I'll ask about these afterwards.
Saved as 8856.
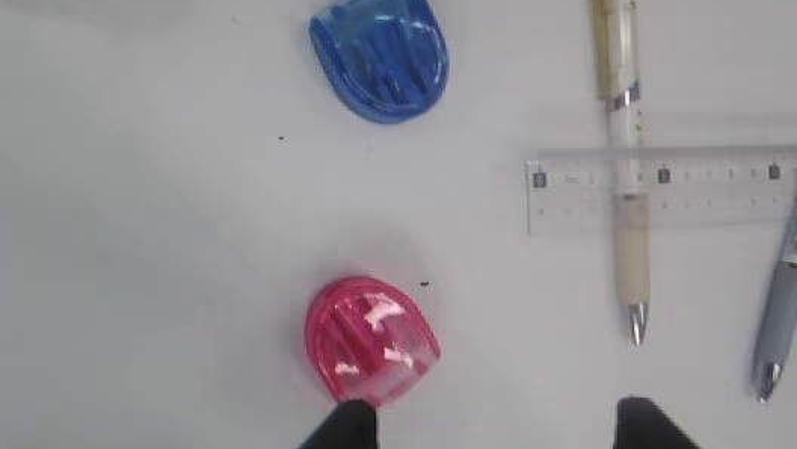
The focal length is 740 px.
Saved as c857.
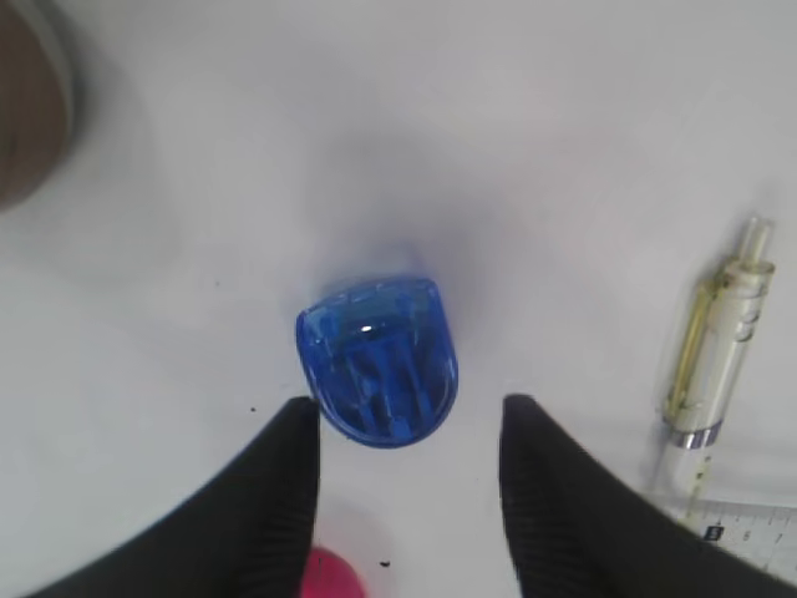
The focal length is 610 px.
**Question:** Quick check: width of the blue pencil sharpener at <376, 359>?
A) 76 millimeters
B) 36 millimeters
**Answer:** B

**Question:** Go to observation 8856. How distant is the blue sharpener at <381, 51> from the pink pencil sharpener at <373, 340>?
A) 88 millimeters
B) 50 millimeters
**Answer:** A

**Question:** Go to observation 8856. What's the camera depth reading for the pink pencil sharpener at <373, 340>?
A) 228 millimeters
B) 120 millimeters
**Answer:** A

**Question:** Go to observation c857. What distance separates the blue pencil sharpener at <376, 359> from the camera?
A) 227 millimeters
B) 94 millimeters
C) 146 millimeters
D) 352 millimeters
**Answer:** C

